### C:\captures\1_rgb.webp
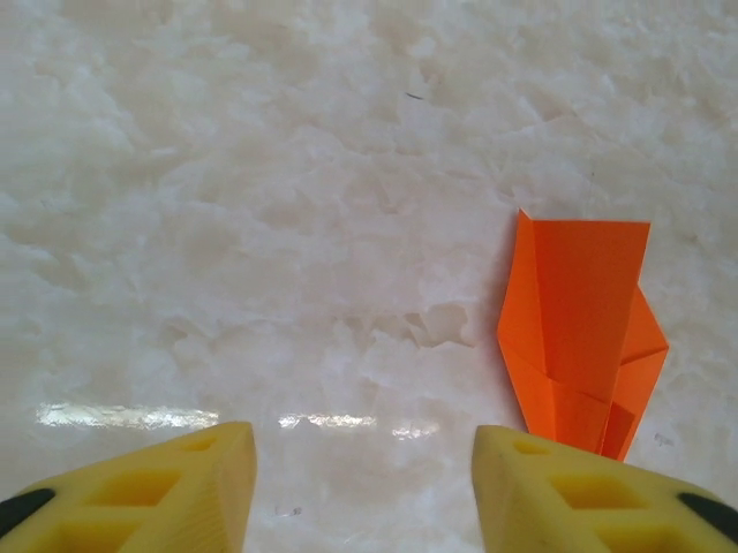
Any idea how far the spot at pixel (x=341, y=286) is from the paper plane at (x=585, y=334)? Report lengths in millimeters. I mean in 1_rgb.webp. Around 144 mm
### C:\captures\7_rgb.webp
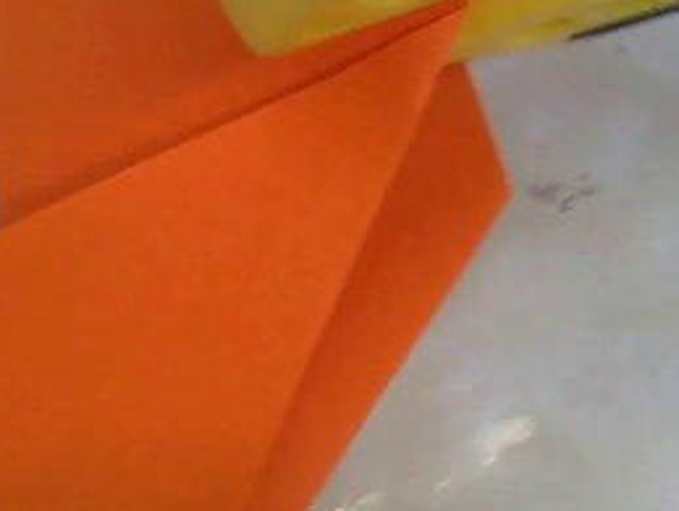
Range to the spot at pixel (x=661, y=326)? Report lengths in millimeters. Around 196 mm
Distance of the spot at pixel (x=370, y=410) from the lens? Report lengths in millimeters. Around 183 mm
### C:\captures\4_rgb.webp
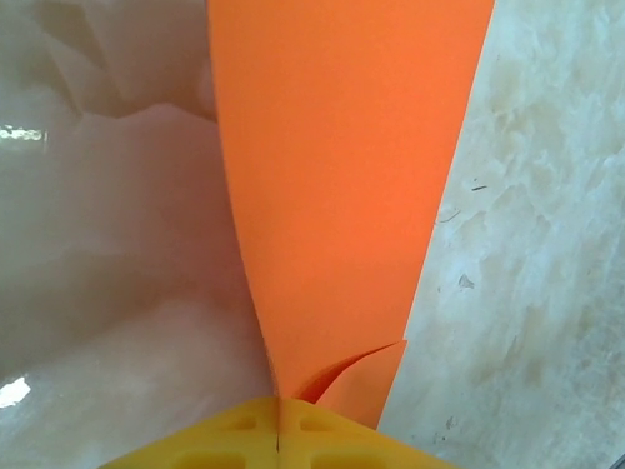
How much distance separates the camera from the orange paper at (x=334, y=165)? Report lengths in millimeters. Around 144 mm
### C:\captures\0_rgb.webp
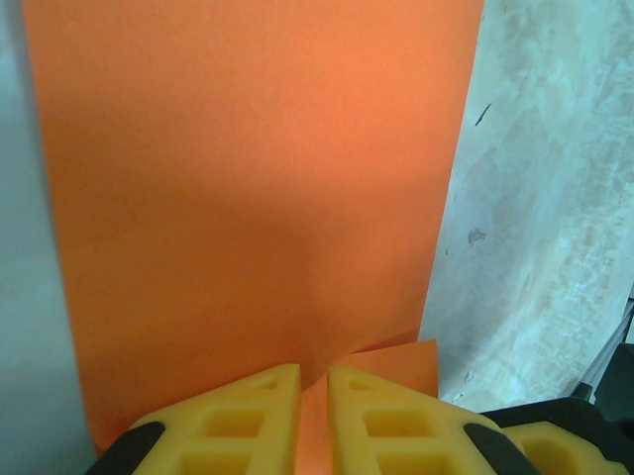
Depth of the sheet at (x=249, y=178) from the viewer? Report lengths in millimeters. Around 69 mm
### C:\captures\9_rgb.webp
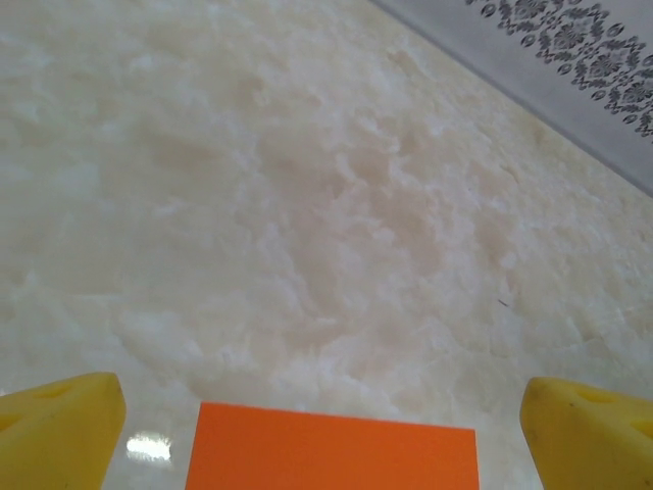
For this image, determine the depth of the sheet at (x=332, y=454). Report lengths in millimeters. Around 226 mm
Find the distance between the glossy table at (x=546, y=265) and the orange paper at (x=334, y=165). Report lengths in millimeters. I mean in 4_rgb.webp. Around 177 mm
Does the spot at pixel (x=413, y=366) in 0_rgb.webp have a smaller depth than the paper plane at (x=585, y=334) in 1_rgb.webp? Yes
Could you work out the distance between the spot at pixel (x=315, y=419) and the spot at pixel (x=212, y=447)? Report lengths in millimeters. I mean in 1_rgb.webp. Around 169 mm
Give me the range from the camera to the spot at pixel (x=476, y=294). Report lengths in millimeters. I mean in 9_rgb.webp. Around 321 mm
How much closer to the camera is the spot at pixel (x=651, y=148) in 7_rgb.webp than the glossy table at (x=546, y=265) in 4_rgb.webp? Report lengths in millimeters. 62 mm
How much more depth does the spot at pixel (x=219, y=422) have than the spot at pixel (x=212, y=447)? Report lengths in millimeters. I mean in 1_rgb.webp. Around 152 mm
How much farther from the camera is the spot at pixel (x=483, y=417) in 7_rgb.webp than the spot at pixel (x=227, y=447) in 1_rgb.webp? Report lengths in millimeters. 108 mm
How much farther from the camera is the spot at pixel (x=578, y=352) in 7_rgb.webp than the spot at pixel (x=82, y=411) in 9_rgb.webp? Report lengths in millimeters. 113 mm
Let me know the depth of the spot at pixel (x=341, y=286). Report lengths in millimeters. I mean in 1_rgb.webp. Around 264 mm
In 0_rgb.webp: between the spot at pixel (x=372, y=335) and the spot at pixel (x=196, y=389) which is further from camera The spot at pixel (x=372, y=335)
